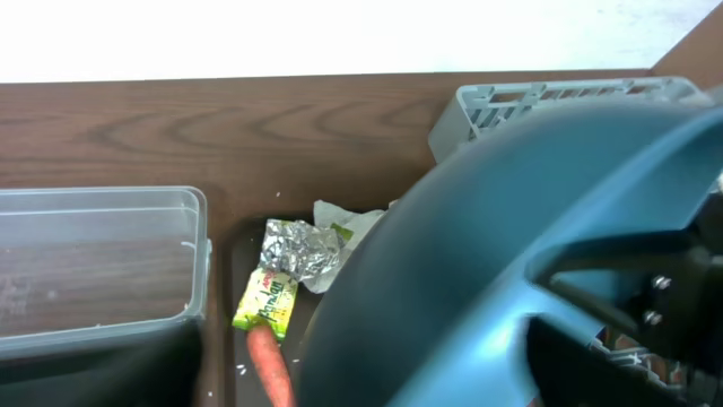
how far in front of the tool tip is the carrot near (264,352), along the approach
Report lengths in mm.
187 mm.
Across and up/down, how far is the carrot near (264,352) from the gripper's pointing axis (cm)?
9.7 cm left and 21.6 cm down.
